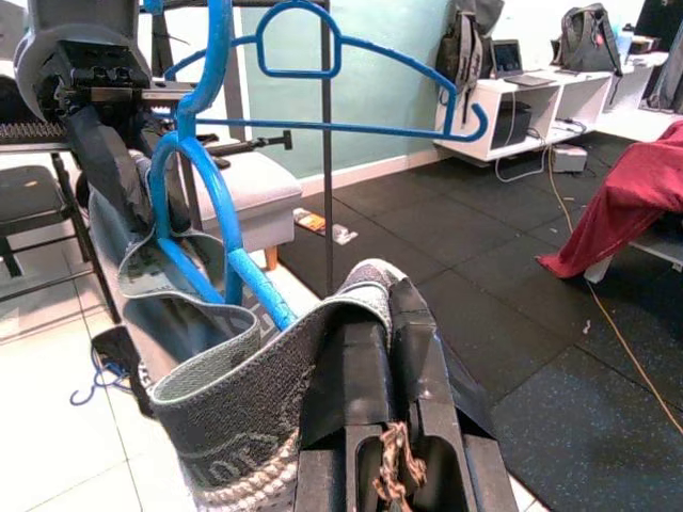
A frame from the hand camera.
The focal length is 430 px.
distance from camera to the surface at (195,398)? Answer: approx. 8.4 cm
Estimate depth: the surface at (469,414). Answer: approx. 6.6 cm
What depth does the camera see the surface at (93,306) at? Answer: approx. 131.2 cm
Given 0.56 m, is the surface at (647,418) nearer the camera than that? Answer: nope
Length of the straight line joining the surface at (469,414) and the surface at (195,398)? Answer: approx. 5.2 cm
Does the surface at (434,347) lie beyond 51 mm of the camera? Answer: yep
